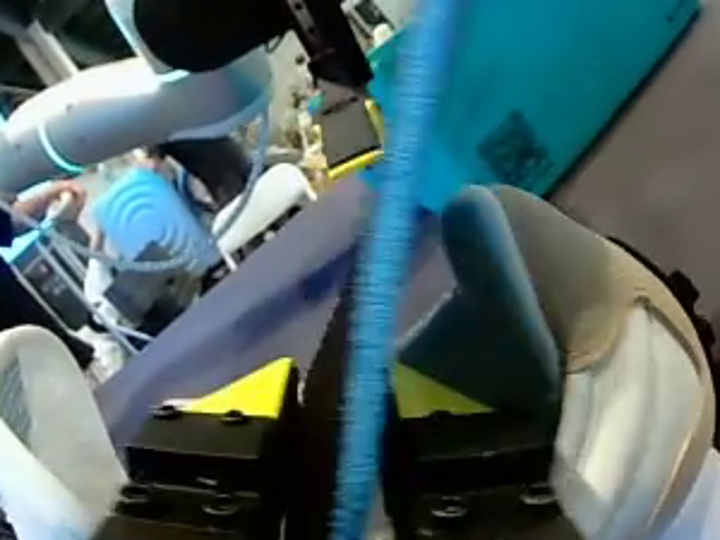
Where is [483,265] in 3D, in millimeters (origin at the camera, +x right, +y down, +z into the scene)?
(25, -1, 99)

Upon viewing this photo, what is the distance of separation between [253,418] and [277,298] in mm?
499

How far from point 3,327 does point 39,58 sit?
7.075m

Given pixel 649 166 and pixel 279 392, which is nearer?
pixel 279 392

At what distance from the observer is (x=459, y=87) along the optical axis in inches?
11.67

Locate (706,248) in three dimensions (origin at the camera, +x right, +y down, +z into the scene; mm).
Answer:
(154, -2, 188)

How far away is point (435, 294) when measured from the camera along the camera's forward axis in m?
0.341

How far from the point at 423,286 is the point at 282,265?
357 mm

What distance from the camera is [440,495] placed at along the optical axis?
0.247 feet

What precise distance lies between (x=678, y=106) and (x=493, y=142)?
0.440 ft

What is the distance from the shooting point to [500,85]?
303 mm

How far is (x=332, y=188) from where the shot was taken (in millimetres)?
840

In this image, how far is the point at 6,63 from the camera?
5.779 m

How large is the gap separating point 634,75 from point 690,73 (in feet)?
0.160

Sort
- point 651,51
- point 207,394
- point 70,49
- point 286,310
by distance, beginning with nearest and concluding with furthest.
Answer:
point 651,51
point 207,394
point 286,310
point 70,49

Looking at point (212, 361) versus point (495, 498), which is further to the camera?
point (212, 361)

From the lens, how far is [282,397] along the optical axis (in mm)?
102

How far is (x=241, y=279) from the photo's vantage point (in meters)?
0.795

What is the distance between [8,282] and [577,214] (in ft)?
3.220

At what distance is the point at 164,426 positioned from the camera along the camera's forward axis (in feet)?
0.288

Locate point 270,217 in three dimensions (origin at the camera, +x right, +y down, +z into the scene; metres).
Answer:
(-0.339, -0.196, 1.880)

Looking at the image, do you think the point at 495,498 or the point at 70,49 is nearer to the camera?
the point at 495,498

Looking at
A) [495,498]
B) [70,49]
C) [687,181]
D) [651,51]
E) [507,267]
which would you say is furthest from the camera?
[70,49]
